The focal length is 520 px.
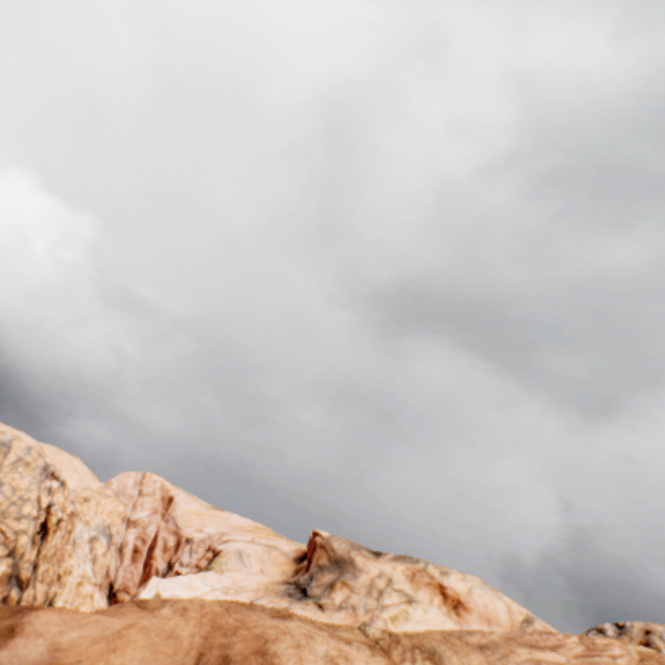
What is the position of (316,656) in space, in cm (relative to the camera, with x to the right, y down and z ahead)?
(-25, 430, 658)

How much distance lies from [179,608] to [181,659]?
1172 millimetres

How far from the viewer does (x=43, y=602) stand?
33.0 meters

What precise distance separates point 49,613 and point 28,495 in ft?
106

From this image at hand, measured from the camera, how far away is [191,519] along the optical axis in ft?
141

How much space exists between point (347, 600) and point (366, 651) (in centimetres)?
2610

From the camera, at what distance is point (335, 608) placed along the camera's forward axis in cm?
3132

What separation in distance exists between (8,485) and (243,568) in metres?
17.5

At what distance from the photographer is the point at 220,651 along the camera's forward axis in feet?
19.4

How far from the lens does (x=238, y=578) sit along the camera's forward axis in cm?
3565

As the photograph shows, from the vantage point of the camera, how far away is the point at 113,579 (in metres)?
41.8

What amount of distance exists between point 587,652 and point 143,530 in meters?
43.7

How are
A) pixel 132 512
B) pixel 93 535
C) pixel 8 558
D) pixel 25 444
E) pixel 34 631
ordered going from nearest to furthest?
1. pixel 34 631
2. pixel 8 558
3. pixel 25 444
4. pixel 93 535
5. pixel 132 512

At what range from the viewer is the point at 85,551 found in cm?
3997

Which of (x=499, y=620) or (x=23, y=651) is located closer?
(x=23, y=651)

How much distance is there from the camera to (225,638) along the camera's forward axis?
6.22 metres

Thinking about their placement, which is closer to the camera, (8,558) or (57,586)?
(8,558)

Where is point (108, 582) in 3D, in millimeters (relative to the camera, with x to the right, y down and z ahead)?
(-19822, 22166, 41864)

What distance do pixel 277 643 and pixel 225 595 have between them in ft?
99.9

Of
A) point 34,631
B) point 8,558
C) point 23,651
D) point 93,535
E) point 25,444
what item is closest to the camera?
point 23,651

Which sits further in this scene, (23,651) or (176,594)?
(176,594)

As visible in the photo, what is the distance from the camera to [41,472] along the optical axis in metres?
33.1

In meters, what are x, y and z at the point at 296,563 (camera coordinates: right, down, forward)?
(-2.97, 17.96, 38.70)
